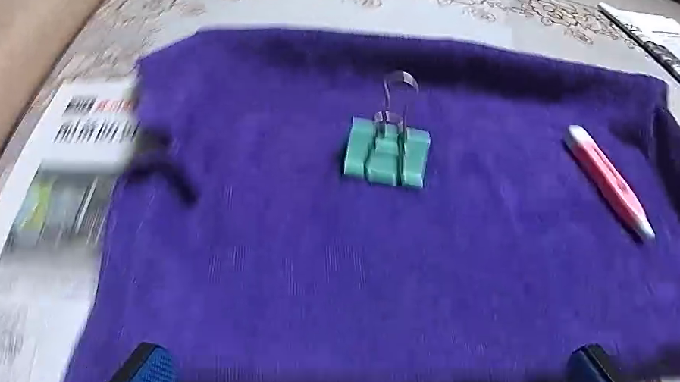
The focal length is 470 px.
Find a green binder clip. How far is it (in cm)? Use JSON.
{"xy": [384, 151], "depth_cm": 23.4}
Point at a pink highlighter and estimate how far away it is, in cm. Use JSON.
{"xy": [615, 192], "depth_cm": 25.1}
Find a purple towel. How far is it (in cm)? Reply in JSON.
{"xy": [296, 289], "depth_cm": 19.4}
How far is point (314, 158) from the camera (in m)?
0.241
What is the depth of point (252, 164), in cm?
23.1
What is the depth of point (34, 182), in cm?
20.9
